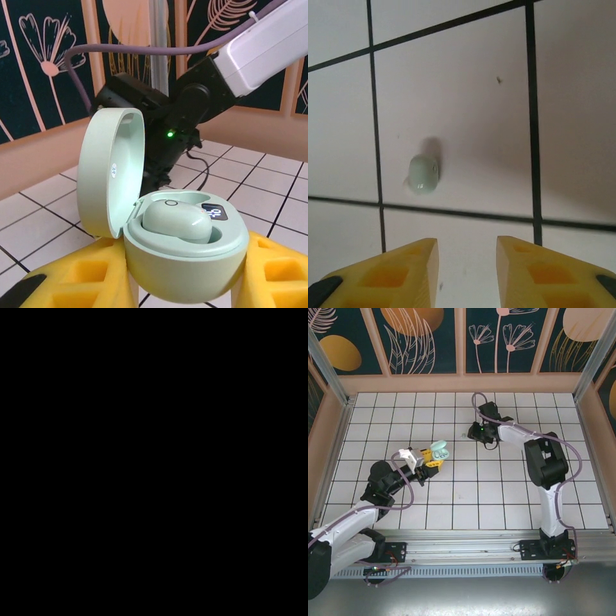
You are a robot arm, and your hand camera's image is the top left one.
Length of the straight line joining the mint earbud @ [176, 221] and the mint charging case @ [185, 256] in centimetres?
Answer: 1.1 centimeters
Quick question, how long is the mint earbud @ [176, 221] in centimetres?
Answer: 2.0 centimeters
